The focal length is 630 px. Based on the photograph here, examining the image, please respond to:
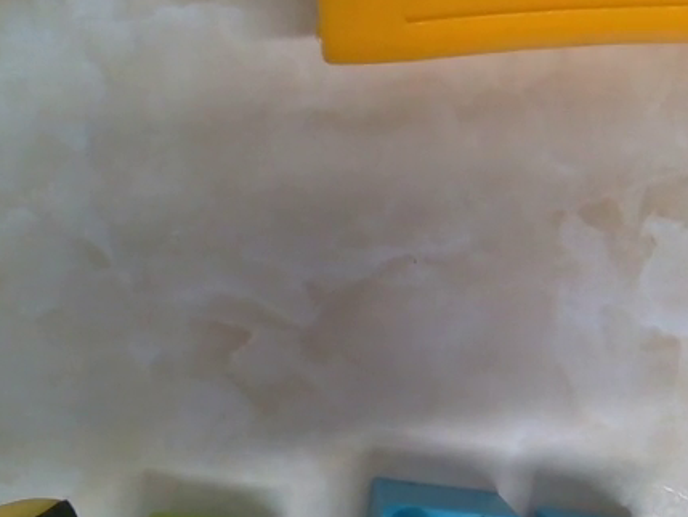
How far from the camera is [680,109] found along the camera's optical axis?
157mm

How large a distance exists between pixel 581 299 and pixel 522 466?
0.143ft

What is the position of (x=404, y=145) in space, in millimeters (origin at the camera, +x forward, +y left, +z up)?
(153, -15, 27)

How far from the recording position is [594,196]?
0.154m

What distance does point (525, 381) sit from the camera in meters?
0.150

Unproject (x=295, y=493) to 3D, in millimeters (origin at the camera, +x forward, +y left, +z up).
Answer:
(146, 11, -55)

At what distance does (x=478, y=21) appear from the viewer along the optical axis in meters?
0.122

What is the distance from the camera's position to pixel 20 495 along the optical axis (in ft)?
0.469

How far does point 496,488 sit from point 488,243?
60 millimetres

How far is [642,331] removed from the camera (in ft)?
0.501

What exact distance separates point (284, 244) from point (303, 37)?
0.160 feet

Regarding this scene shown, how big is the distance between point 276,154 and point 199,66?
27 millimetres

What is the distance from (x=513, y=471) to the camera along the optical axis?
0.149 meters

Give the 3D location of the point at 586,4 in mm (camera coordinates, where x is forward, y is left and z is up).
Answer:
(123, -47, 49)

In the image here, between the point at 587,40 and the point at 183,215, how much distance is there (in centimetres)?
9.6

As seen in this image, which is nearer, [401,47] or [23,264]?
[401,47]

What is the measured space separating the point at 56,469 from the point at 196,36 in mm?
104

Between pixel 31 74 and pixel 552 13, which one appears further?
pixel 31 74

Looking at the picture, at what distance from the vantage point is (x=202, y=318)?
0.484ft

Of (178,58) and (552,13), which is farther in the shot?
(178,58)

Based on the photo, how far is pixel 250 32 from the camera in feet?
0.500
